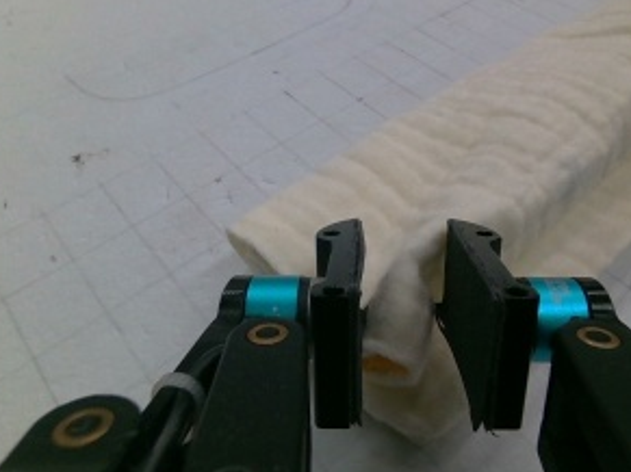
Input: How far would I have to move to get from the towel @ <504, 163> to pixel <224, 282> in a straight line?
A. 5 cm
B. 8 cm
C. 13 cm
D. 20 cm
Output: B
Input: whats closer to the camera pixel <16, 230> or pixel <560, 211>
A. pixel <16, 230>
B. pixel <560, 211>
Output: B
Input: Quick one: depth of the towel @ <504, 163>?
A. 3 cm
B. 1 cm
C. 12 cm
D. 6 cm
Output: C
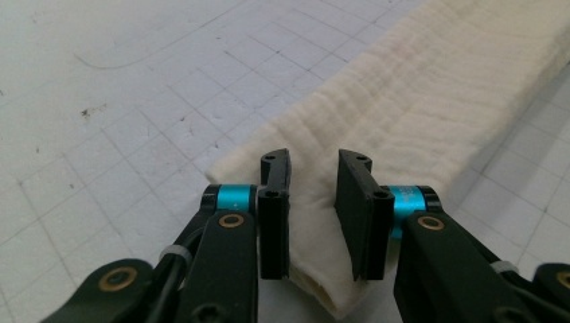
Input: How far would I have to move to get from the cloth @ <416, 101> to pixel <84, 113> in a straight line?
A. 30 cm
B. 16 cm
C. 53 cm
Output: B
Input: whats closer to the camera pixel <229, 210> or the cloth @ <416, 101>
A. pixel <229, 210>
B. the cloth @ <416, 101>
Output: A
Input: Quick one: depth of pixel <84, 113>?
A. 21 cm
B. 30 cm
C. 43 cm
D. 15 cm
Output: D
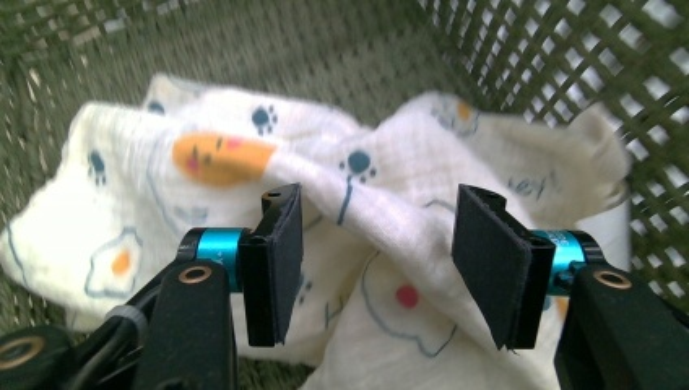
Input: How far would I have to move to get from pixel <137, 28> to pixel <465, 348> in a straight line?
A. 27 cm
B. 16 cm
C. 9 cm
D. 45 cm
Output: A
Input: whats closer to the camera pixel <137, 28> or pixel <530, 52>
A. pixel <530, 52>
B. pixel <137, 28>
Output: A
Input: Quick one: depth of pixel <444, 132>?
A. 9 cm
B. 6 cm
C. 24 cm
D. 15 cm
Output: D
